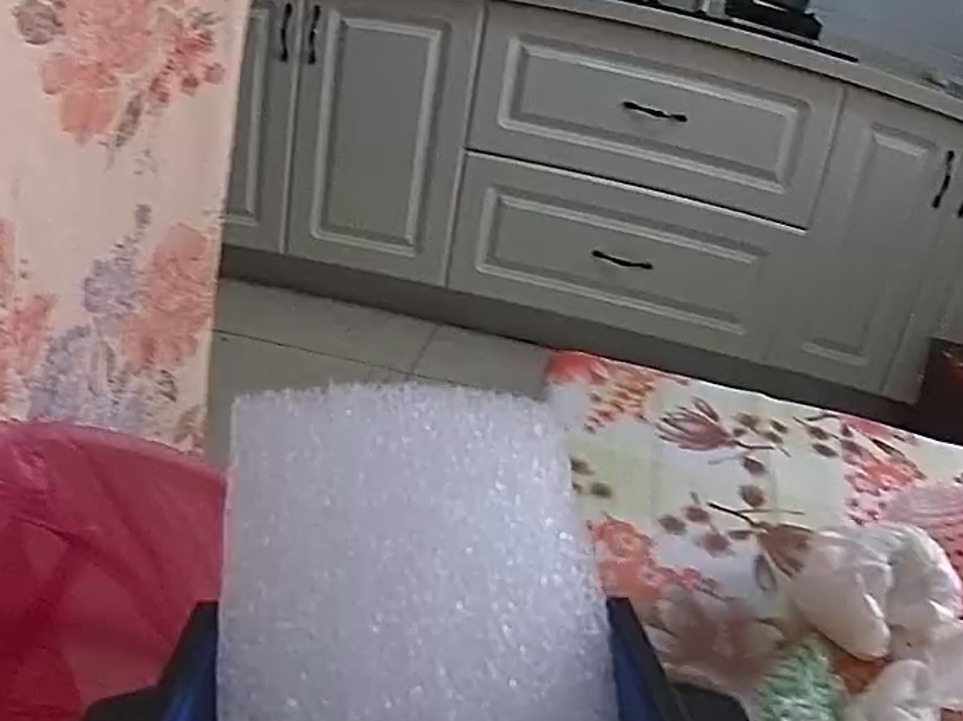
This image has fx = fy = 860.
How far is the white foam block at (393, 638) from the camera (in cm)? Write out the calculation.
True size ≈ 5.1 cm
Edges: (219, 638), (609, 638)
Size in the image = 609 − 219 = 390 px
Depth = focal length × true size / size in the image = 860 × 5.1 / 390 = 11.2 cm
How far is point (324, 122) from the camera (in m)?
1.78
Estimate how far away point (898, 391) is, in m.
1.74
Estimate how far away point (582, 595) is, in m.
0.11
